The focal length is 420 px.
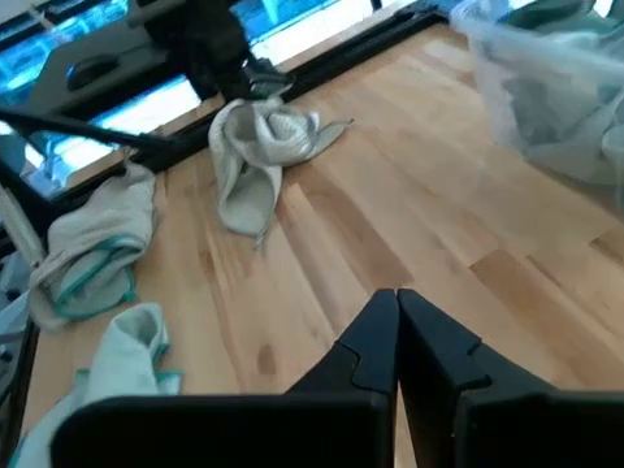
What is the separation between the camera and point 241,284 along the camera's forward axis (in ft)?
1.542

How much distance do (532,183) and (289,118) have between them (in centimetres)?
34.0

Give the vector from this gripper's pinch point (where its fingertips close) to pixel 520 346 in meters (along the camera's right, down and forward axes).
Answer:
(0.134, 0.066, 0.195)

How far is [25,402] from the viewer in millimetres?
476

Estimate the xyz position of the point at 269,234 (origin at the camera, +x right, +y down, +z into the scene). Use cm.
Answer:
(-4.8, 0.1, 50.8)

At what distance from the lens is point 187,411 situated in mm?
36

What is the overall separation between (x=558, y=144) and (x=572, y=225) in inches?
2.95

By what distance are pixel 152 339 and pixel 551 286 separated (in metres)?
0.368

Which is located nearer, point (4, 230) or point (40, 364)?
point (40, 364)

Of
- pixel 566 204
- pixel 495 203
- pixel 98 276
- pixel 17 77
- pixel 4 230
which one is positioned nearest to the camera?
pixel 566 204

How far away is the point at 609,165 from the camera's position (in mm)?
317

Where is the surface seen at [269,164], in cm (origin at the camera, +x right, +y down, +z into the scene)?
(-5.4, -9.1, 56.5)

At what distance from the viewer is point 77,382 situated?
0.444 m

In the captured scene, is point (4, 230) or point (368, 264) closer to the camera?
point (368, 264)

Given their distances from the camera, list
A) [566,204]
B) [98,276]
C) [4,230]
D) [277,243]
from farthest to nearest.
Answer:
[4,230]
[98,276]
[277,243]
[566,204]

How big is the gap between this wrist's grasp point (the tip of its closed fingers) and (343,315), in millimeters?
285

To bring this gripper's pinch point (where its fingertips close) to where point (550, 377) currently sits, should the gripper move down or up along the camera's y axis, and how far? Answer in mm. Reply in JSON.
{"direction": "down", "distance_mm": 83}

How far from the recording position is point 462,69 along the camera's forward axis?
23.36 inches

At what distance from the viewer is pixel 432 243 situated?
1.318 feet

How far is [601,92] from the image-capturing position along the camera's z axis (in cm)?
27.3

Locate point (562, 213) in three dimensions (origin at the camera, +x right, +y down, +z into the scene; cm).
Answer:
(23.1, -1.9, 36.4)

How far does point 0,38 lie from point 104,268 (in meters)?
3.172

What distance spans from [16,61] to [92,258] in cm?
320.6

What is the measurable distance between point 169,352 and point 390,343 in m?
0.413

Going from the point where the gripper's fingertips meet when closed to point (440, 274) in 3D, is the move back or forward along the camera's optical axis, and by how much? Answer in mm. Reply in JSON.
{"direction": "forward", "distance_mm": 267}

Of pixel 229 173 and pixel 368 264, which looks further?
pixel 229 173

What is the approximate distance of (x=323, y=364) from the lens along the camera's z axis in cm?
6.7
